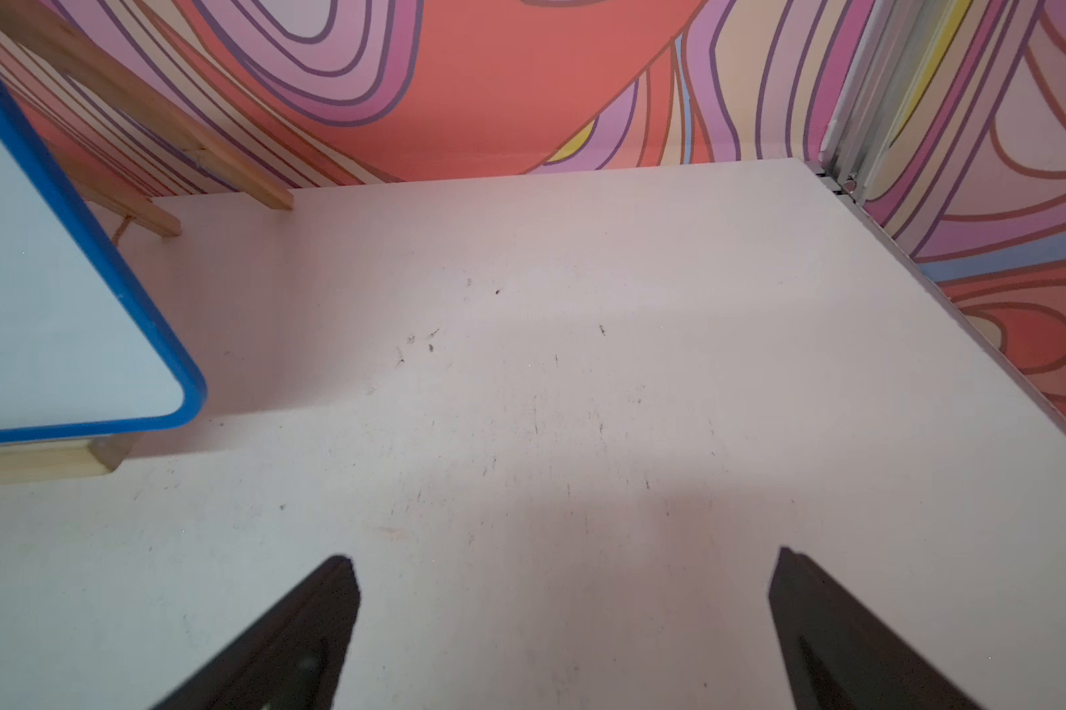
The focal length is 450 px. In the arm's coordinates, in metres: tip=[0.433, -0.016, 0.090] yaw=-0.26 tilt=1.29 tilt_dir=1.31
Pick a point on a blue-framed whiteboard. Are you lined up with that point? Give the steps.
Blue-framed whiteboard: pixel (70, 360)
Going straight down, the gripper lands at: (575, 676)
Offset right in the picture ≈ -0.173 m
Offset up in the picture ≈ 0.068 m
Picture right, in the arm's axes = (cos(yaw), sin(yaw)) = (cos(-0.26), sin(-0.26)) = (0.966, -0.257)
Picture up, in the arm's axes = (-sin(yaw), cos(yaw)) = (0.257, 0.966)
Move = offset right × picture right + offset up × picture up = -0.173 × (0.966, -0.257) + 0.068 × (0.257, 0.966) = (-0.150, 0.110) m
Target = tip + move = (0.433, -0.016) + (-0.150, 0.110) = (0.283, 0.094) m
Length of the move = √((-0.150)² + 0.110²) = 0.186 m
Lined up (within 0.02 m)? 0.186 ≥ 0.02, so no
